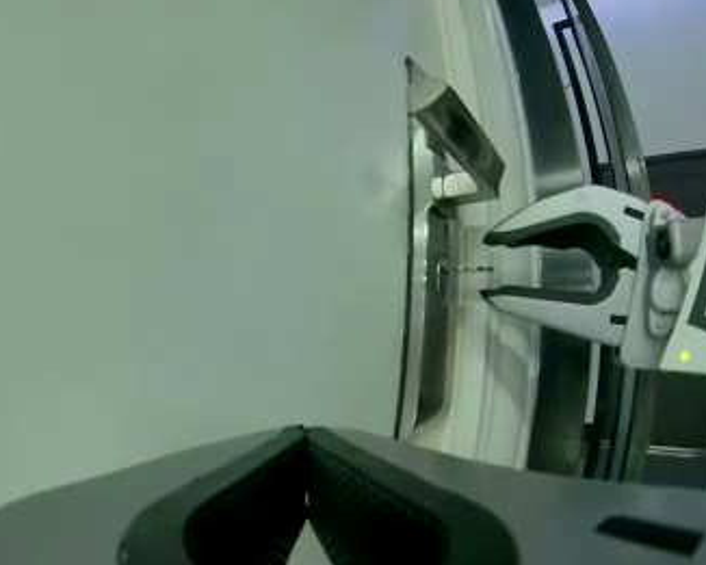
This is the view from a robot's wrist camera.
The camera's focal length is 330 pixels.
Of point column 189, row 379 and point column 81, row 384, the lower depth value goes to point column 81, row 384.
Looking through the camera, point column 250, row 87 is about 145 mm away.
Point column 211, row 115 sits 130 mm from the camera.
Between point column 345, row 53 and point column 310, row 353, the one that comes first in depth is point column 310, row 353.
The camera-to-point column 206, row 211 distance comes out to 129 mm.
